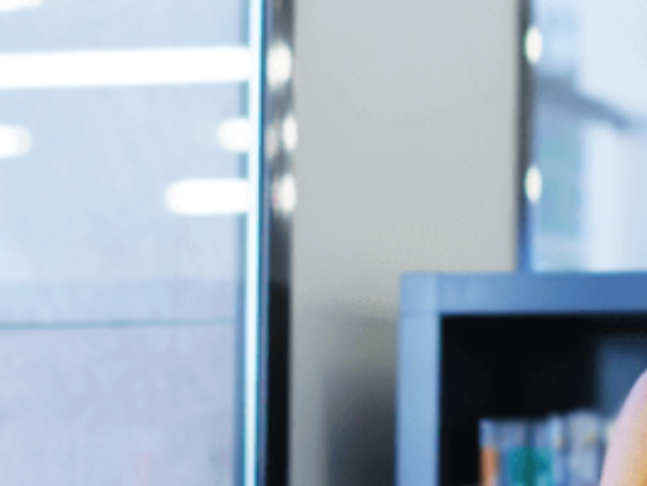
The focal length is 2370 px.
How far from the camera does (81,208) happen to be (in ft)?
8.99

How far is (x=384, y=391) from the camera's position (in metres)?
3.30

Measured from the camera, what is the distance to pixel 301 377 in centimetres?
306

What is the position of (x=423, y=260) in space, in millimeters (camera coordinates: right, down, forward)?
(142, 24, 3375)

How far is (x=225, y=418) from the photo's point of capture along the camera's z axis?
2983 mm

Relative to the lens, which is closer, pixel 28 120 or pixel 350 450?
pixel 28 120

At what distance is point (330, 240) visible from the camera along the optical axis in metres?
3.16

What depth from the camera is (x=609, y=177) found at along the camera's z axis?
15.2 feet

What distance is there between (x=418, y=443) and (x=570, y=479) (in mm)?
206

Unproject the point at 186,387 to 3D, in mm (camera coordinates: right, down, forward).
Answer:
(-163, 175, 2929)

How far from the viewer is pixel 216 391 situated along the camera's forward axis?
297 cm

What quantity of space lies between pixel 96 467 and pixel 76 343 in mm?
147

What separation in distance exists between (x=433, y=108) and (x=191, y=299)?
1.99ft

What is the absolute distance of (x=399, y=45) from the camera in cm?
330

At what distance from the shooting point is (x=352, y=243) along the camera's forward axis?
3222mm

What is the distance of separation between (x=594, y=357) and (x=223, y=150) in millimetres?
581

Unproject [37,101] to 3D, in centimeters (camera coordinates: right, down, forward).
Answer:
(-30, -15, 265)

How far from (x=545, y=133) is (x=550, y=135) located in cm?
5

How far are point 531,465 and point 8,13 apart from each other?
88 cm
